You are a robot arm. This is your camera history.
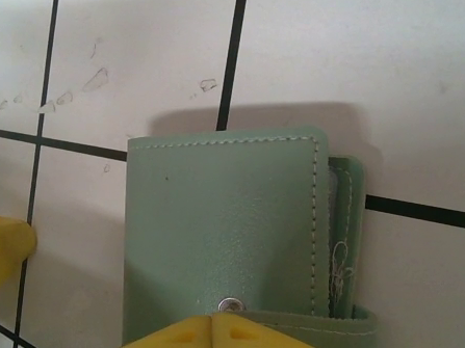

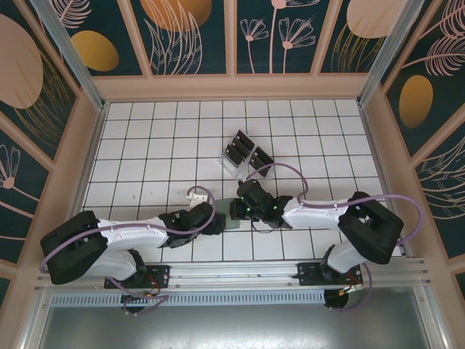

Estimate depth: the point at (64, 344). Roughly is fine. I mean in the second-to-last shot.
18 cm

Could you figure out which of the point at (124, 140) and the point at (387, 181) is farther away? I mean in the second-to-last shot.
the point at (124, 140)

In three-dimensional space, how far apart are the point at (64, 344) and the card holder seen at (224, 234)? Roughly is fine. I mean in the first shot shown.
11 cm

